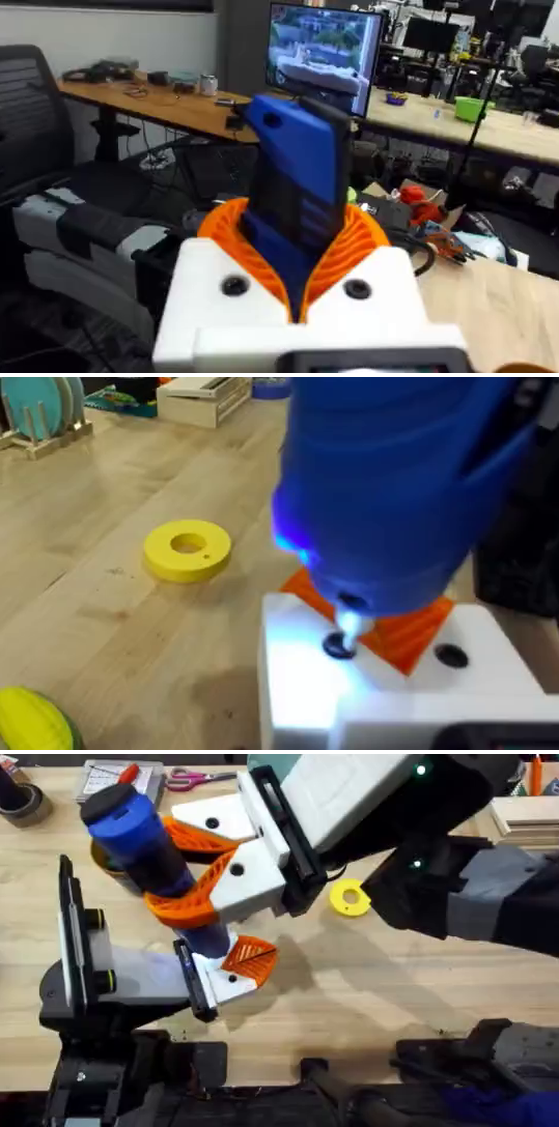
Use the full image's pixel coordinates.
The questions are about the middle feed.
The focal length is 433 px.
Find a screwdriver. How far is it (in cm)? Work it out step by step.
Pixel: (403, 452)
Opposite edges: (284, 448), (511, 475)
Size in the image = sqrt((511 - 284)^2 + (475 - 448)^2) = 229 px
Real size ≈ 5.0 cm
Distance from the camera = focal length * real size / size in the image = 433 * 5.0 / 229 = 9.5 cm
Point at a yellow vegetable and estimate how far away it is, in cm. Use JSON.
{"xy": [33, 720], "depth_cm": 27.1}
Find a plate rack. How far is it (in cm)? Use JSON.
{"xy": [42, 448], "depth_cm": 63.6}
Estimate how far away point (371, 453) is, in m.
0.091
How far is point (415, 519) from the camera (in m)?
0.096
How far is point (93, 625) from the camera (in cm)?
37.7
